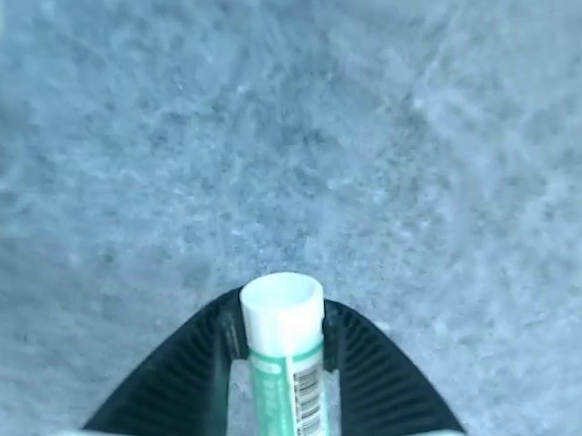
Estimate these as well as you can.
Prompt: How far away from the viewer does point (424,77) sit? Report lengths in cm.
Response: Looks like 13.3 centimetres.

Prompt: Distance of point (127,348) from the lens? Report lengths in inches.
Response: 6.7 inches, roughly.

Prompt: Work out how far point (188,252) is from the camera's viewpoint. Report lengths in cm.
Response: Somewhere near 15.6 centimetres.

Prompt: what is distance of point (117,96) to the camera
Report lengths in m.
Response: Somewhere near 0.138 metres.

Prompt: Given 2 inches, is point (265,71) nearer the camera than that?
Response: no

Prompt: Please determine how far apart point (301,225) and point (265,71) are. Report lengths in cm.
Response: 5.1 centimetres or so.

